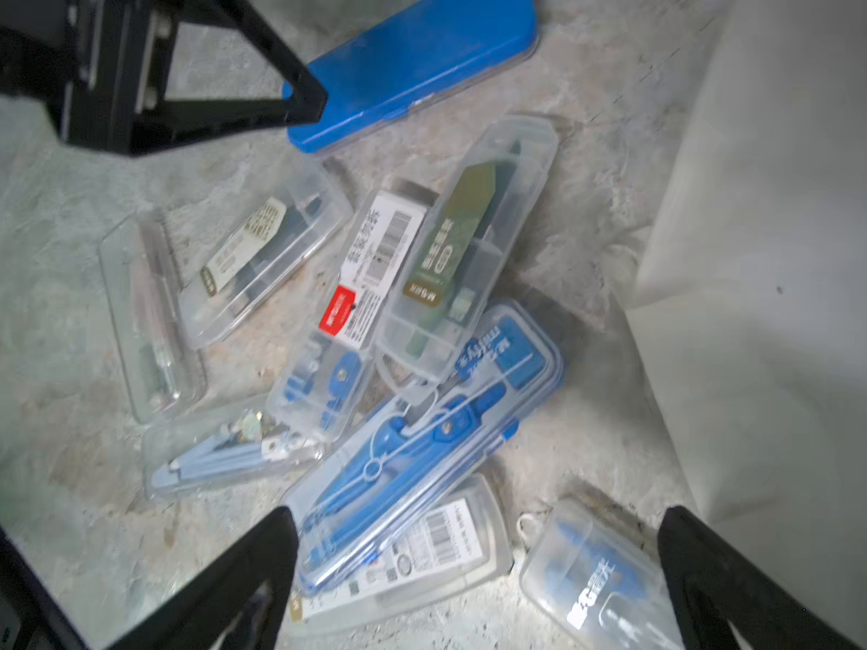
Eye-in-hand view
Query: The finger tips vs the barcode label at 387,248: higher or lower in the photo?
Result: lower
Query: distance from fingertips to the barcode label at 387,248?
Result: 13.8 centimeters
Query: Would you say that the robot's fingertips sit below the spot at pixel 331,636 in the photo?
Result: no
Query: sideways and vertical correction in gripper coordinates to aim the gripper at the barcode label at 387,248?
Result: 4.5 centimeters left, 3.4 centimeters up
